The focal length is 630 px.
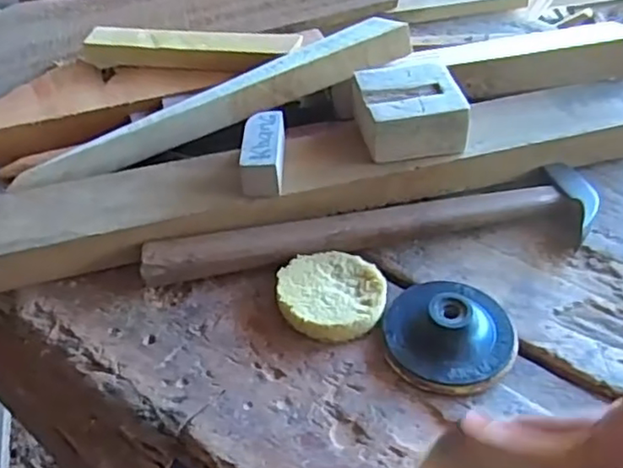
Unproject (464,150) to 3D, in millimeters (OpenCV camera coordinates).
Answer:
(125, -68, 519)

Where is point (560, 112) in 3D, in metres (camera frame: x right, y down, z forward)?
(0.217, -0.106, 0.554)

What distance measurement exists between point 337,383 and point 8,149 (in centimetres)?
38.1

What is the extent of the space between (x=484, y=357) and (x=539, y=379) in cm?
4.1

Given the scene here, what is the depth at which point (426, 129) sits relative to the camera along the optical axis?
0.50 meters

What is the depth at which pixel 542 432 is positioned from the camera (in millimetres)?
264

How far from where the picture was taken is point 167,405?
41.1 centimetres

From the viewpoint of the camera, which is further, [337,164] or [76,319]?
[337,164]

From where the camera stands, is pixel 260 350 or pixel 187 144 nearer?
pixel 260 350

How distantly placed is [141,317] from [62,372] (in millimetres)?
65

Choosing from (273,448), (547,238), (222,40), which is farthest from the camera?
(222,40)

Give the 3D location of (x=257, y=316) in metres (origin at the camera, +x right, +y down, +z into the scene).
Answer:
(-0.039, 0.060, 0.465)

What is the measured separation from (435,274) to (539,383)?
11.1 cm

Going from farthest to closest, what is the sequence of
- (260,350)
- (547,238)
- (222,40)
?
(222,40) > (547,238) > (260,350)

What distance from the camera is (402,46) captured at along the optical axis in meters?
0.58

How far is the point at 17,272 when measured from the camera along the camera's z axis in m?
0.47

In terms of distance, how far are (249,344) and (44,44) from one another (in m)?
0.45

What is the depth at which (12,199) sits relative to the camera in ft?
1.66

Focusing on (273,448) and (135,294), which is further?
(135,294)

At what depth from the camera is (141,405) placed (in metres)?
0.41

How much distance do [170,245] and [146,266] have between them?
24mm

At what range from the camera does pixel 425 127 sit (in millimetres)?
500

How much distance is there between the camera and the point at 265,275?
0.49m
